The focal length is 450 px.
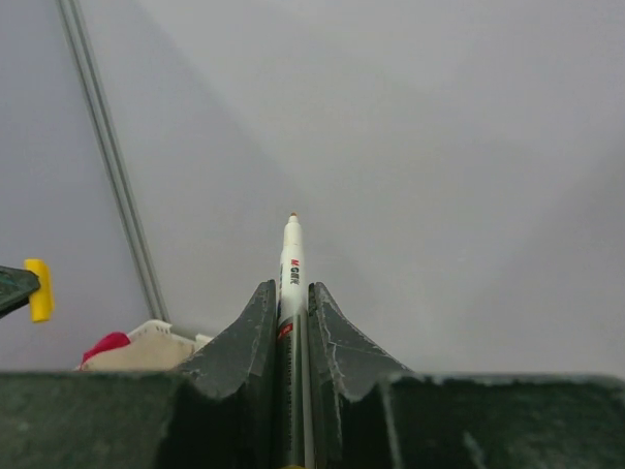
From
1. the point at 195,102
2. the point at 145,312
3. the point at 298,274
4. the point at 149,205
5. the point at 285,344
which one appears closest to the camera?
the point at 285,344

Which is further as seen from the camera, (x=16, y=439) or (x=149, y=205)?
(x=149, y=205)

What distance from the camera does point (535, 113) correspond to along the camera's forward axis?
1.852 ft

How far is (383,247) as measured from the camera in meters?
0.733

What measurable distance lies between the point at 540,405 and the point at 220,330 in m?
1.019

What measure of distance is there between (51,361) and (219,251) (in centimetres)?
39.2

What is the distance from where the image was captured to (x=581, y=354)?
0.651 m

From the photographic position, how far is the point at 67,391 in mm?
33

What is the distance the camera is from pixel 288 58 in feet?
2.254

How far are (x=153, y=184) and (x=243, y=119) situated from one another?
0.282 m

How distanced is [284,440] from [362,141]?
2.058 feet

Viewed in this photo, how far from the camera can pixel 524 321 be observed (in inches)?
26.43

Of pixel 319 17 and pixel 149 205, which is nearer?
pixel 319 17

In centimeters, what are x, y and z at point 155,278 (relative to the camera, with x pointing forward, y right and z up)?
(104.5, -37.3, -10.4)

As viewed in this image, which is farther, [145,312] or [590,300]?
[145,312]

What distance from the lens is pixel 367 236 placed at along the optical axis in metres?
0.739

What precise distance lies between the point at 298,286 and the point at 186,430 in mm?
102

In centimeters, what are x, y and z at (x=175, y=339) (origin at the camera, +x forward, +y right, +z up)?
(90.1, -28.1, -21.4)

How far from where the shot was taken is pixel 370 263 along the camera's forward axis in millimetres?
757

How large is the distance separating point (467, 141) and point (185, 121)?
0.499 metres

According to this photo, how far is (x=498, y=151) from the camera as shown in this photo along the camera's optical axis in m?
0.600

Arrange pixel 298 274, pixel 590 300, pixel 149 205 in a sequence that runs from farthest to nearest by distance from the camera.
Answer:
pixel 149 205, pixel 590 300, pixel 298 274

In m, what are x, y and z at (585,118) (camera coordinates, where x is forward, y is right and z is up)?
(0.543, 0.326, 0.139)
